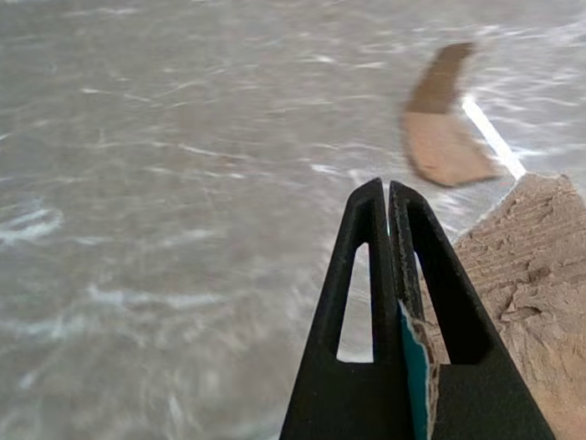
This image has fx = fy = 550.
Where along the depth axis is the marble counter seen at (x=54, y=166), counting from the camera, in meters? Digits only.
0.305

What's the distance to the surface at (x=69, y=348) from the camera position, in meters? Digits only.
0.257

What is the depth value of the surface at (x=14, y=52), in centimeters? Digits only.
34.0

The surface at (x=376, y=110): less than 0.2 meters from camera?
No.

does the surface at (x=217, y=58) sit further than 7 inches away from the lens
Yes.

